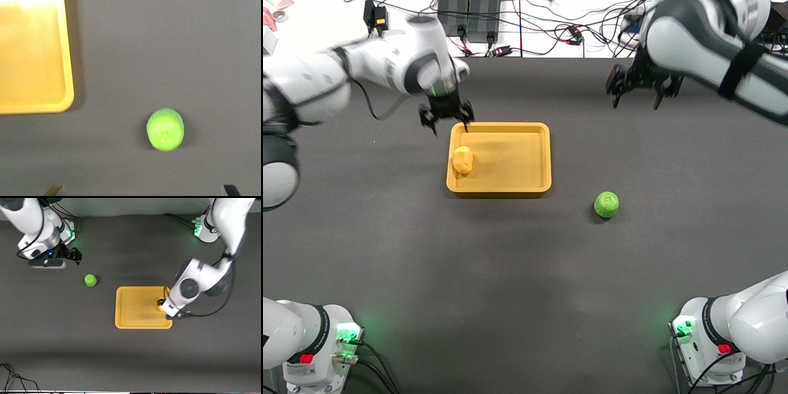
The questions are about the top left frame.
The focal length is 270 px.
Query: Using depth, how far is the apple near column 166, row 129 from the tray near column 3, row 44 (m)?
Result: 0.353 meters
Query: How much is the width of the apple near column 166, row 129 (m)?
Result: 0.070 meters
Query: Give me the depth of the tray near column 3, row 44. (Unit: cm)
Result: 50.9 centimeters
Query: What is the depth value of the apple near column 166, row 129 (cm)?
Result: 47.5 centimeters
